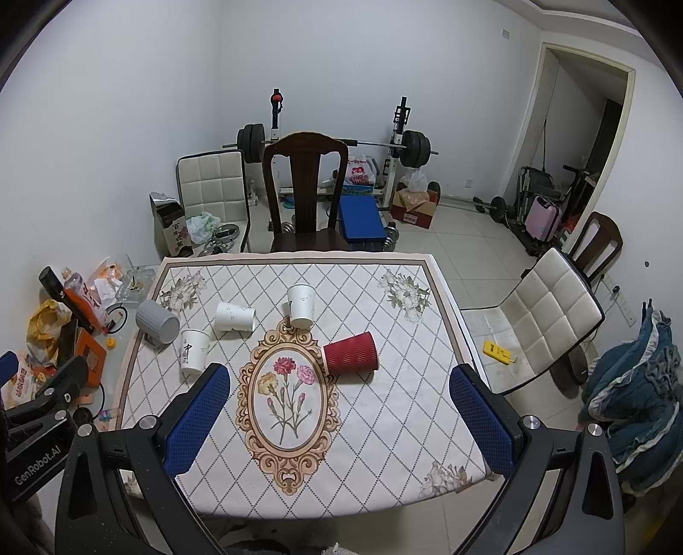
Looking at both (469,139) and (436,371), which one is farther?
(469,139)

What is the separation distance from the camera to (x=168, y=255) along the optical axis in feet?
3.830

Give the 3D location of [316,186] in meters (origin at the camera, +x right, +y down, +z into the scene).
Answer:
(-0.122, -0.524, 1.263)

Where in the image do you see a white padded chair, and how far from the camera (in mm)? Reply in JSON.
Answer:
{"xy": [552, 316], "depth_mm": 817}

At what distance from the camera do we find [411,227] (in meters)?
2.250

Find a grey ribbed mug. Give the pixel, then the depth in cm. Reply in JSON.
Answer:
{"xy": [157, 320], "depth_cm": 51.2}

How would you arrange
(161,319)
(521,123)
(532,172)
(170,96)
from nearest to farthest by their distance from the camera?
(161,319) → (170,96) → (521,123) → (532,172)

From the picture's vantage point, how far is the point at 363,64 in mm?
1540

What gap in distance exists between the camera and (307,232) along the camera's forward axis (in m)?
1.415

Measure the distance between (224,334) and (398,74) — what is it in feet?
7.529

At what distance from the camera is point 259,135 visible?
169.2cm

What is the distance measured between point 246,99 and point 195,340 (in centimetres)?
207.4

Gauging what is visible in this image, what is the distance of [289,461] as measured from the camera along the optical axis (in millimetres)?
424

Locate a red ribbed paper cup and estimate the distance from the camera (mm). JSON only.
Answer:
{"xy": [350, 354], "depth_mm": 520}

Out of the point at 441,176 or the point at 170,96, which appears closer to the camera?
the point at 170,96

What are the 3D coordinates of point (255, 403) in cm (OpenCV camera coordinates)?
(-17.8, 23.9, 49.7)

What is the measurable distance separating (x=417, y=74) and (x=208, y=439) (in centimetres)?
261.0

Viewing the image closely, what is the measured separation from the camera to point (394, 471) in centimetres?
42.2

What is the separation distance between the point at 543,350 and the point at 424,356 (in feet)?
2.285

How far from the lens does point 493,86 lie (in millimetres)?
1638

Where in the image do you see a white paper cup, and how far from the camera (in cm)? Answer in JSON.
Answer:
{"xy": [234, 316], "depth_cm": 56.8}
